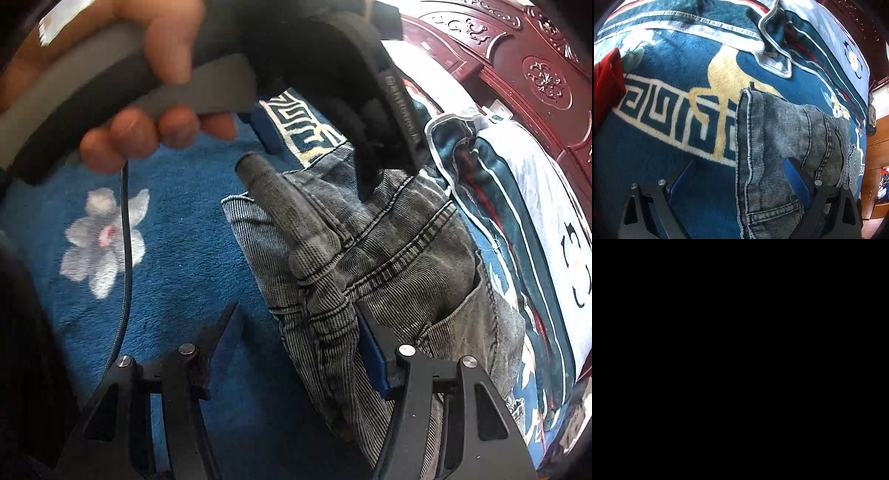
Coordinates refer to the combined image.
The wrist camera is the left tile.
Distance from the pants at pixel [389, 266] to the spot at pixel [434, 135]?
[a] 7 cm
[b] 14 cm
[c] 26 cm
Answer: [c]
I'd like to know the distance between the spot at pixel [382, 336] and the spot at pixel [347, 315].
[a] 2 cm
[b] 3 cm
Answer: [a]
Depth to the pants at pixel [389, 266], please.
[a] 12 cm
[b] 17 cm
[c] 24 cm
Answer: [a]
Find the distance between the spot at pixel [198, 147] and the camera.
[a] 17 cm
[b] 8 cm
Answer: [a]
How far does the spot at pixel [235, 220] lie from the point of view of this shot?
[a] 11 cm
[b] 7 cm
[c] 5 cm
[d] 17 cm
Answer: [a]
